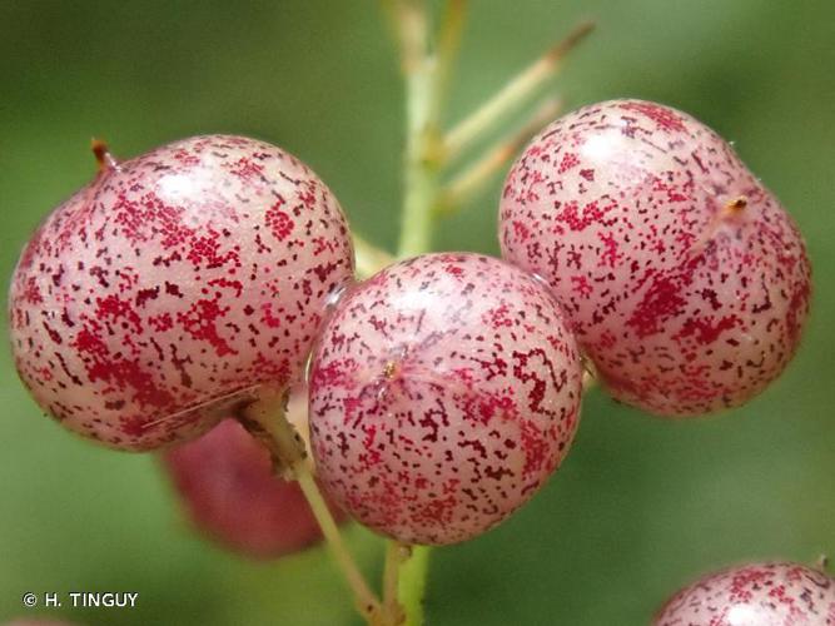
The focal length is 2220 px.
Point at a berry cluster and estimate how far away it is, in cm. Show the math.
Pixel: (411, 332)
Endpoints: (16, 357), (805, 282)
Apparent size = √((805 - 16)² + (357 - 282)²) = 793 px
Real size ≈ 1.2 cm
Depth = focal length × real size / apparent size = 2220 × 1.2 / 793 = 3.4 cm
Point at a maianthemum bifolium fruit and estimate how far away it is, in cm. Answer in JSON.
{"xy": [177, 288], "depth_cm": 3.4}
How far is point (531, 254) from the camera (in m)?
0.035
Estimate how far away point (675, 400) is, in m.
0.037
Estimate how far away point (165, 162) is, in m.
0.035
